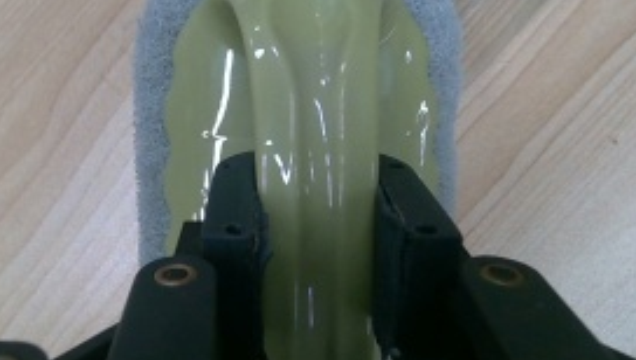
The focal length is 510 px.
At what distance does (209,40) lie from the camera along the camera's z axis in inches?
4.02

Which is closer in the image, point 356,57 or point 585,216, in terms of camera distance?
point 356,57

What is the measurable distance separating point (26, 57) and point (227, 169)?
13.1cm

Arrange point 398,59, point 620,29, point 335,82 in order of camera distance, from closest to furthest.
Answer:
point 335,82
point 398,59
point 620,29

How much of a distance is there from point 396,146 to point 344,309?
0.139 feet

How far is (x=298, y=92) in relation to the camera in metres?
0.09

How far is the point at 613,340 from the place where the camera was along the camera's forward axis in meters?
0.18

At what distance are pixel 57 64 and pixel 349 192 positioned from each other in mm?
142

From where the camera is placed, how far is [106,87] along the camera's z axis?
17.9 centimetres

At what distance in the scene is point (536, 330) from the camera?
0.213 ft

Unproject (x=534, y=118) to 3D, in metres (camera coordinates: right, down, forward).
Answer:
(0.071, -0.021, 0.177)

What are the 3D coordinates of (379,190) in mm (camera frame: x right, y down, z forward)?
(11, 2, 92)

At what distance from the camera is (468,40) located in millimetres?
177

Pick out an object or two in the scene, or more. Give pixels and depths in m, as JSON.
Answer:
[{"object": "green handle", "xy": [312, 120], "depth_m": 0.090}]

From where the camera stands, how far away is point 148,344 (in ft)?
0.19

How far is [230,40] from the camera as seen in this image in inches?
3.90

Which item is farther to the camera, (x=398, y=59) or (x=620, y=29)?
(x=620, y=29)

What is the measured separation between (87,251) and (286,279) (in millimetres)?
120
